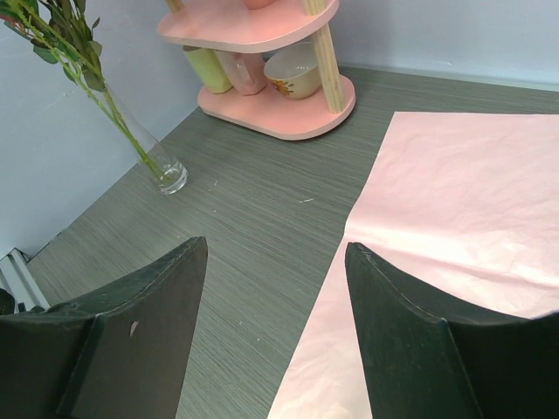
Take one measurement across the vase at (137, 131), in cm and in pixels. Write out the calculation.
Actual size ≈ 20.9 cm
Edge pixels: (105, 87), (179, 189)
Size in the image = √((179 − 105)² + (189 − 87)²) = 126 px
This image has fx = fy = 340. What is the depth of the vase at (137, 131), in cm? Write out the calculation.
Distance from the camera = focal length × actual size ÷ size in the image = 340 × 20.9 ÷ 126 = 56.4 cm
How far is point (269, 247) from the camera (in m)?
0.490
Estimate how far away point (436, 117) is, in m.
0.537
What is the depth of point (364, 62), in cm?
71.6
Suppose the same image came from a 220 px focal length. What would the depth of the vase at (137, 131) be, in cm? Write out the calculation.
Distance from the camera = focal length × actual size ÷ size in the image = 220 × 20.9 ÷ 126 = 36.5 cm
